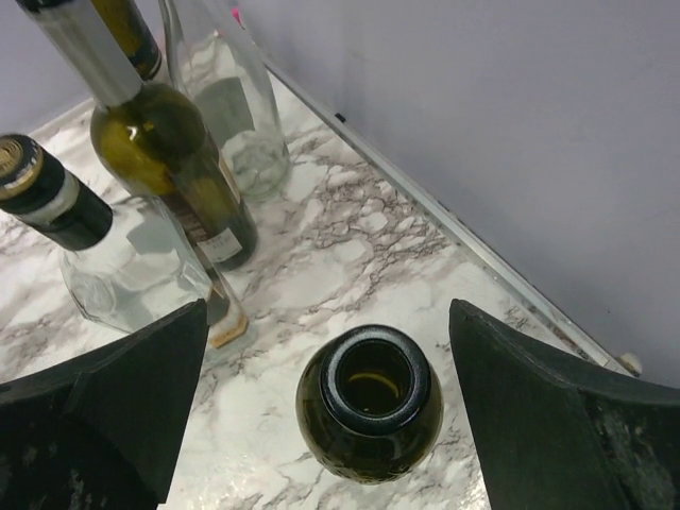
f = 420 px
Prompt: How far does the camera sit from pixel column 284, row 271? (Unit: cm)
Response: about 43.5 centimeters

Prompt: Which is more close to camera, pixel column 118, row 232 or pixel column 32, row 267?
Response: pixel column 118, row 232

Prompt: Need to know how much deeper pixel column 588, row 187 is than pixel column 165, row 283. (Unit: cm)
Response: about 7.5 centimeters

Prompt: Say the depth of pixel column 659, row 72. (Unit: cm)
Response: about 22.5 centimeters

